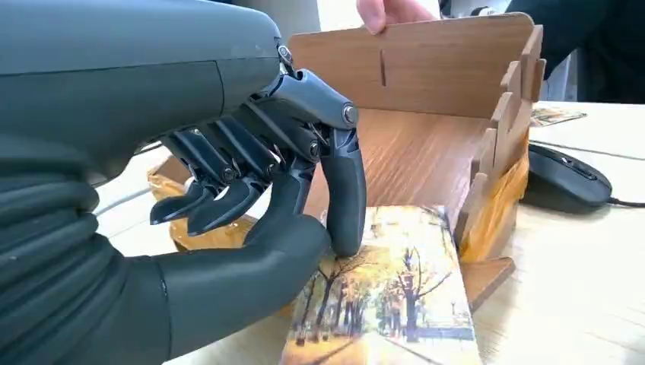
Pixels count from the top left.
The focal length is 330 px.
is the camera less than 10 cm away from pixel (328, 50)
a: No b: Yes
Answer: a
How far from the camera would you say pixel (326, 55) is?
a: 28 cm b: 56 cm
Answer: a
Report the depth value at pixel (325, 50).
a: 19 cm b: 28 cm c: 56 cm d: 39 cm
Answer: b
